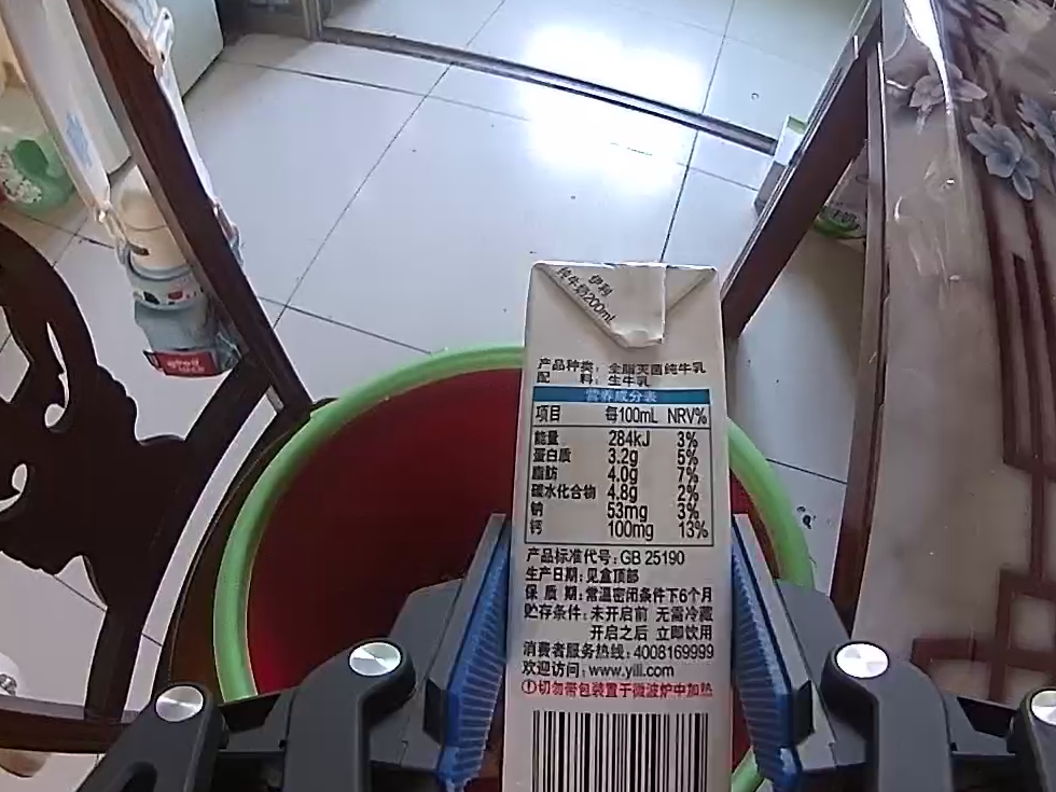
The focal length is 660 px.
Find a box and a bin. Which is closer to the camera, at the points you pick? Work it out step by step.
Box: at (621, 515), depth ≈ 11.0 cm
Bin: at (376, 501), depth ≈ 32.4 cm
Depths: 11.0 < 32.4
Answer: box
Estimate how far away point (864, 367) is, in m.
0.313
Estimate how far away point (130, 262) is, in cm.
38.3
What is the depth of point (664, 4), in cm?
166.9
